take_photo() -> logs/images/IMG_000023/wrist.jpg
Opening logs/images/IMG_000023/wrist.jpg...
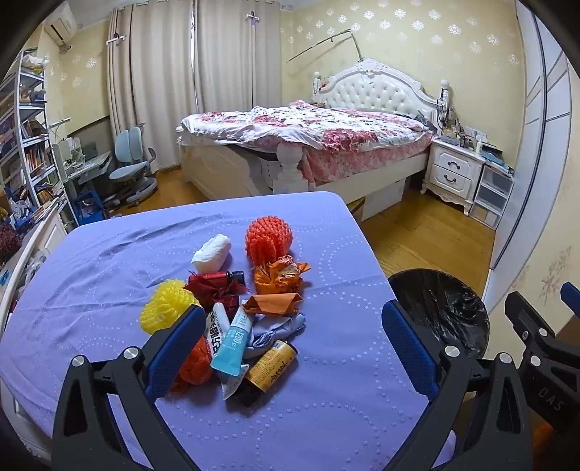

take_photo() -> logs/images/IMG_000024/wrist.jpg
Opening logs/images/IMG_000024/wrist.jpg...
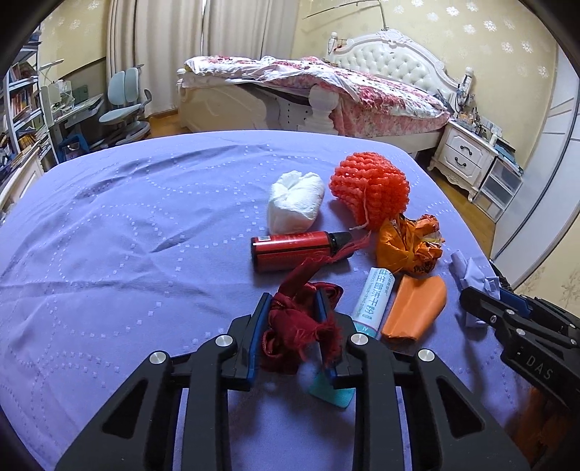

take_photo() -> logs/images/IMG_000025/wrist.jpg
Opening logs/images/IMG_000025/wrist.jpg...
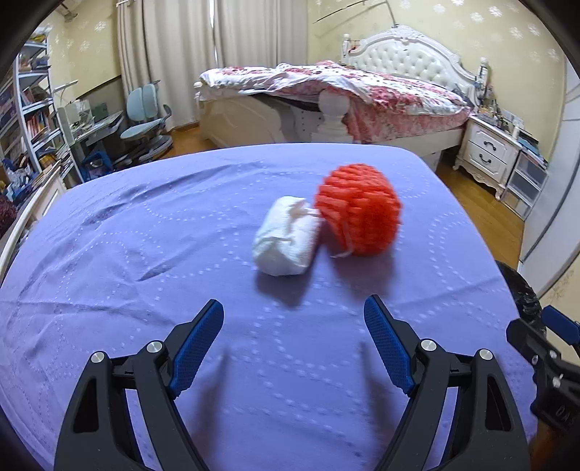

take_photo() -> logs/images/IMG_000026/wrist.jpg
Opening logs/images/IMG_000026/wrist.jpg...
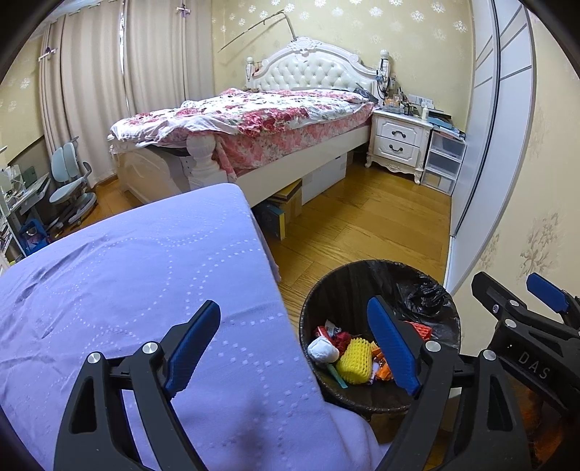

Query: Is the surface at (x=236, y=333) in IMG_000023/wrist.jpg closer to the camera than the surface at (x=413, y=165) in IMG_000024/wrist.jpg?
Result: yes
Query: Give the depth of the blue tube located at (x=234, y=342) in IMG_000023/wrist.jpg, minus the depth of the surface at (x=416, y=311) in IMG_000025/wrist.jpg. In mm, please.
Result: 46mm
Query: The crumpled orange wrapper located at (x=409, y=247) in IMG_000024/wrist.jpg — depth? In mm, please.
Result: 144mm
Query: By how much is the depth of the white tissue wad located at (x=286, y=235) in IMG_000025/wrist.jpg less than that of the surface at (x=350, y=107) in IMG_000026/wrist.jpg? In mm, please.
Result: 1155mm
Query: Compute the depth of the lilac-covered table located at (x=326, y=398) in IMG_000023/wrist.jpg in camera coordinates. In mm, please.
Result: 160mm
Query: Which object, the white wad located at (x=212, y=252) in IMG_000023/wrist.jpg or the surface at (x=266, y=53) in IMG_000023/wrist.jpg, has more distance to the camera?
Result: the surface at (x=266, y=53) in IMG_000023/wrist.jpg
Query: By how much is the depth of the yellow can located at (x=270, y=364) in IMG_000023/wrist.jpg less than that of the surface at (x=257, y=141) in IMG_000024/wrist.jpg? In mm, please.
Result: 116mm
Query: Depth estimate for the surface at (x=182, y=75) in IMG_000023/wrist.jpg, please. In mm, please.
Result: 1925mm
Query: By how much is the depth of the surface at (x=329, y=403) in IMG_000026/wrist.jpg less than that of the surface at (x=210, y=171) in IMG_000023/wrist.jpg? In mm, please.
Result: 1270mm
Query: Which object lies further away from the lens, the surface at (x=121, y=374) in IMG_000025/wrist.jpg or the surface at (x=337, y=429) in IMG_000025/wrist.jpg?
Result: the surface at (x=337, y=429) in IMG_000025/wrist.jpg
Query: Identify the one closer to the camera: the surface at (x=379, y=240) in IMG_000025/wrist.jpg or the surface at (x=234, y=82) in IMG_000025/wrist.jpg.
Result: the surface at (x=379, y=240) in IMG_000025/wrist.jpg
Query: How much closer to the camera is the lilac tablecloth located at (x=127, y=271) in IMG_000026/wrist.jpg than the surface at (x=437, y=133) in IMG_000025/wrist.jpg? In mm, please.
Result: 819mm
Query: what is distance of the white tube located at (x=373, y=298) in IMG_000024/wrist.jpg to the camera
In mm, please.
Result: 131mm
